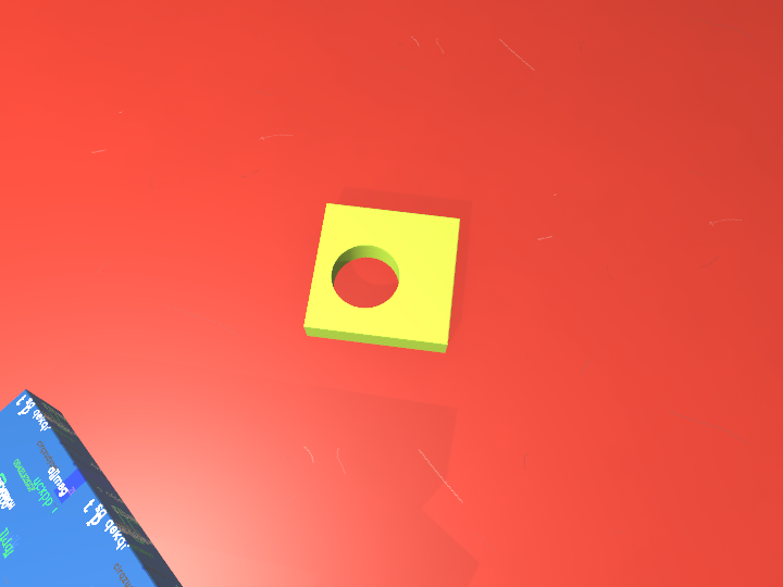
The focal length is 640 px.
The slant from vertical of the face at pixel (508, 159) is 90°.
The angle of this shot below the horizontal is 69°.
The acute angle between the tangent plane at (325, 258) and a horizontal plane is 0°.
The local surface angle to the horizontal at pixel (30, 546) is 24°.
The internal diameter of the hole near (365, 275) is 40 mm.
